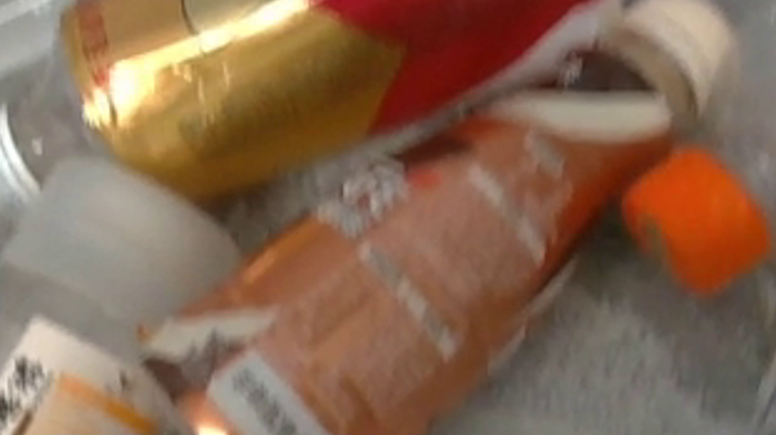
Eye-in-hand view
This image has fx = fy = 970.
Tap the orange cap at (700, 215) on its right side, camera view. Does the orange cap at (700, 215) end up farther or closer, relative to the orange-brown bottle at (409, 319)?
[1] closer [2] farther
Answer:
[1]
Is the orange cap at (700, 215)'s pixel column index in the image lower than the orange-brown bottle at (409, 319)'s?
[1] no [2] yes
Answer:
[1]
